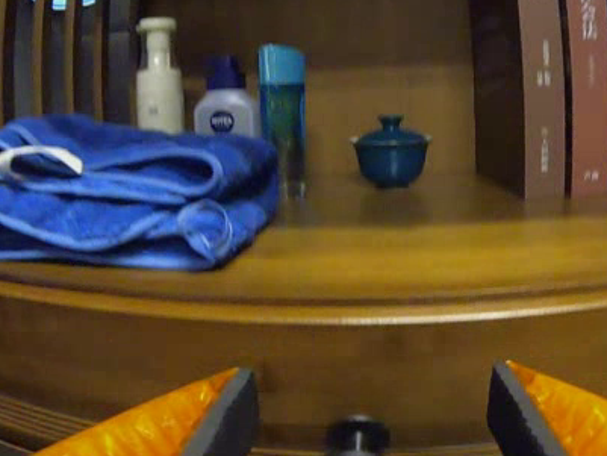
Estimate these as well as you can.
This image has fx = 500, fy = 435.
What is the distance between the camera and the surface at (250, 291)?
~8.2in.
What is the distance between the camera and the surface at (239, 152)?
~11.3in.
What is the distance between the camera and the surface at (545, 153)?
~13.6in.
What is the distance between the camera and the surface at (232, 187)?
~10.8in.
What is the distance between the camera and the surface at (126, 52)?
~19.5in.
